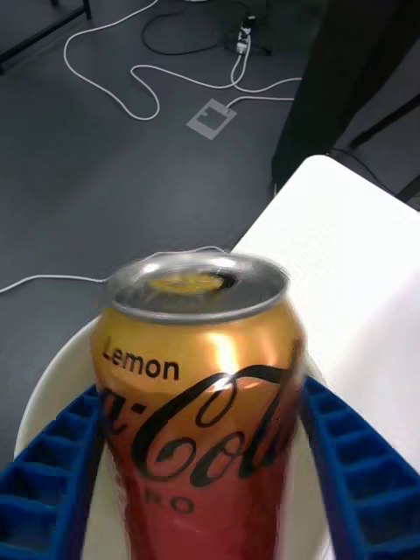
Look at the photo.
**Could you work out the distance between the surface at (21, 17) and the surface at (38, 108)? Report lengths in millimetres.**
The distance separating the surface at (21, 17) and the surface at (38, 108) is roughly 657 mm.

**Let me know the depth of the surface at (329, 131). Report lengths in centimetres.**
Relative to the camera, the surface at (329, 131) sits at a depth of 112.3 cm.

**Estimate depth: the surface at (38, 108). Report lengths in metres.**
In camera coordinates, the surface at (38, 108) has a depth of 1.628 m.

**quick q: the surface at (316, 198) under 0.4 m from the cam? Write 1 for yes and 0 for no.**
0

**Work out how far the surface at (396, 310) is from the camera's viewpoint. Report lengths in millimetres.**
The z-distance from the camera to the surface at (396, 310) is 541 mm.

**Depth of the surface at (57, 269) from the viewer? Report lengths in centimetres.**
The distance between the lens and the surface at (57, 269) is 130.7 cm.

